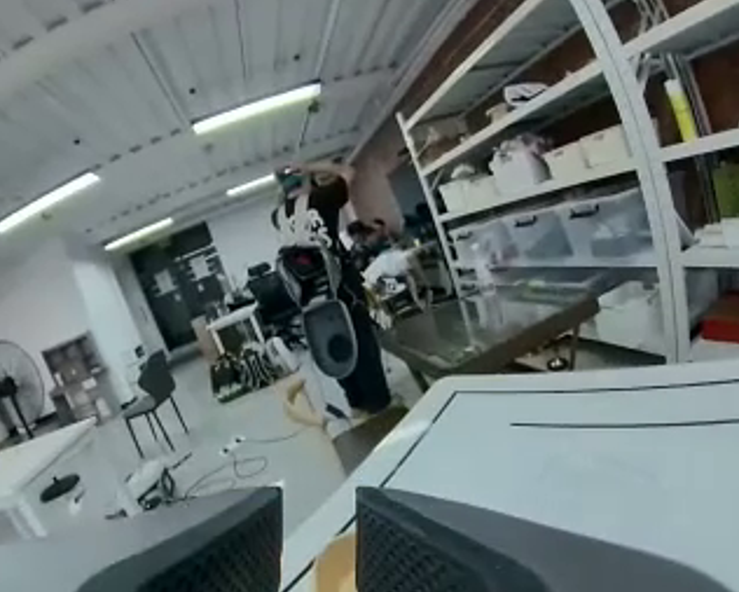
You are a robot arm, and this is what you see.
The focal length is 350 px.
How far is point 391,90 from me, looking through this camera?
4.00 metres.

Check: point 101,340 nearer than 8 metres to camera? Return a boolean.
True

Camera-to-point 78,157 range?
2.66 metres.

